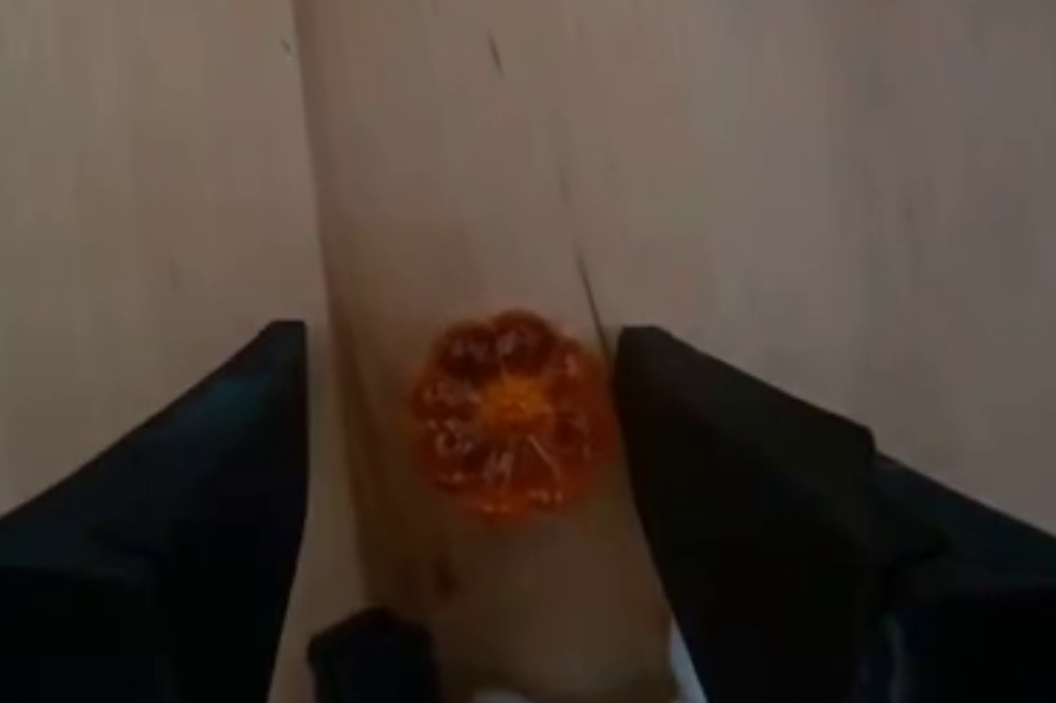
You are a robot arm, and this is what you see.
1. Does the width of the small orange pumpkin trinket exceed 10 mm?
Yes
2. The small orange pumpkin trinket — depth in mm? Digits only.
101
